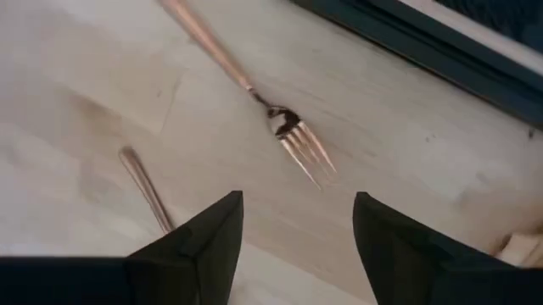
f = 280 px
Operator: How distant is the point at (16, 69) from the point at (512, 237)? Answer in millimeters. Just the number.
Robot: 355
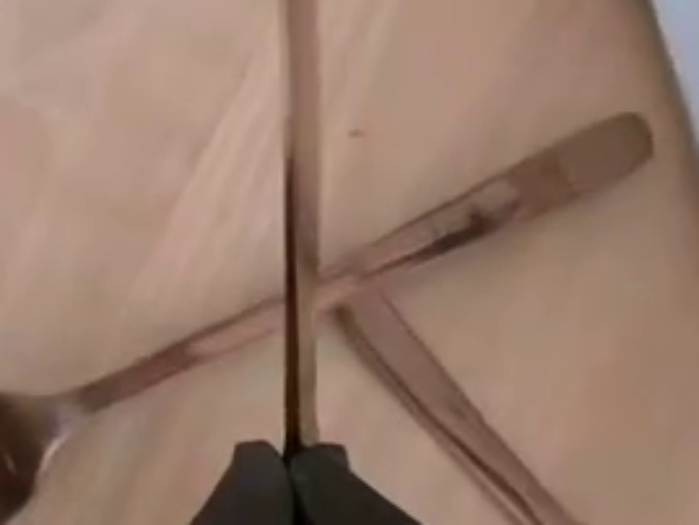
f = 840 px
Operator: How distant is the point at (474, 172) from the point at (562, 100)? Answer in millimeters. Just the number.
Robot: 26
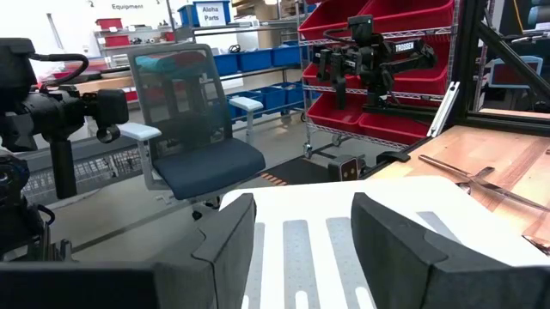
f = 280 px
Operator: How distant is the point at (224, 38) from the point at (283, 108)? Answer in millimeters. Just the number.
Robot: 1084
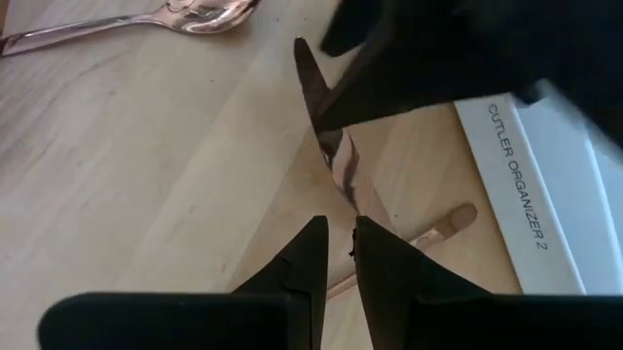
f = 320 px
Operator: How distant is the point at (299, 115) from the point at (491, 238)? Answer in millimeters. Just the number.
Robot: 152
